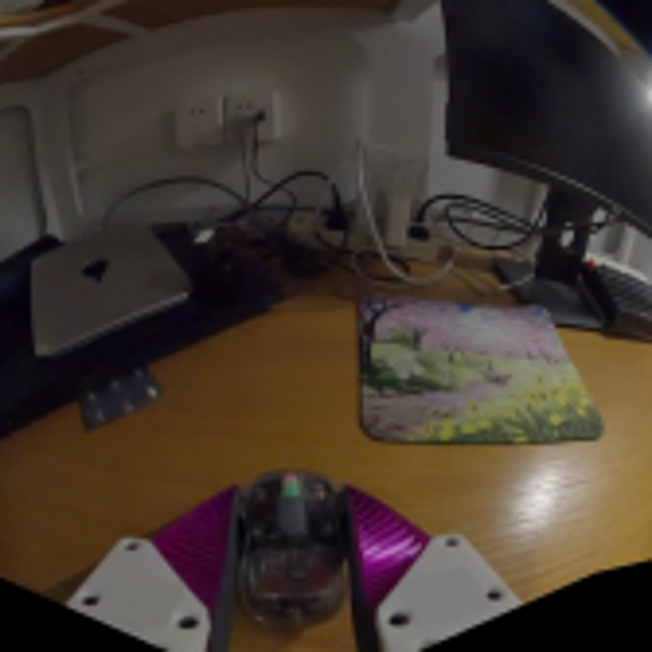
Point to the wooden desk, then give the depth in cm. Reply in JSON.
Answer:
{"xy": [228, 415], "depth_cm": 25.4}

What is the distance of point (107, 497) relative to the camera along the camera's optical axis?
0.179 meters

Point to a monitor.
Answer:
(552,103)

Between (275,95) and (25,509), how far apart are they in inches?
24.20

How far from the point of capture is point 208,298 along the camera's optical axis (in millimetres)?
335

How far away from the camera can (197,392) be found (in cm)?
27.1

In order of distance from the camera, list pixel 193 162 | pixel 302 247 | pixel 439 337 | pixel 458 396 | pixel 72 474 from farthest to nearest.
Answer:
pixel 193 162, pixel 302 247, pixel 439 337, pixel 458 396, pixel 72 474

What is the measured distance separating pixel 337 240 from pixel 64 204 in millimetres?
561

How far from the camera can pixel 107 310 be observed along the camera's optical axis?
0.946ft

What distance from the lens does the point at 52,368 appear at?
0.764ft

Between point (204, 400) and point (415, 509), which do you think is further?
point (204, 400)

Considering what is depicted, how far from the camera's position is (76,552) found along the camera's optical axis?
0.138m

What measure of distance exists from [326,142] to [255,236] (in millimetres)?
204

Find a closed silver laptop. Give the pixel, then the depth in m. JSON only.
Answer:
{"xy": [107, 286], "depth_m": 0.319}

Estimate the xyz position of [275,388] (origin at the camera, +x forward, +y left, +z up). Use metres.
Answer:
(0.281, 0.042, -0.052)

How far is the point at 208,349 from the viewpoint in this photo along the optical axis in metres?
0.318

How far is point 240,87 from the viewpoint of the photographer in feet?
1.502

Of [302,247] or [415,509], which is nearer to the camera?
[415,509]

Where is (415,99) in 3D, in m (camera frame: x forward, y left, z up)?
(0.453, -0.155, 0.375)

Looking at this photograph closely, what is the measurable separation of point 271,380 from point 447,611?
0.247m
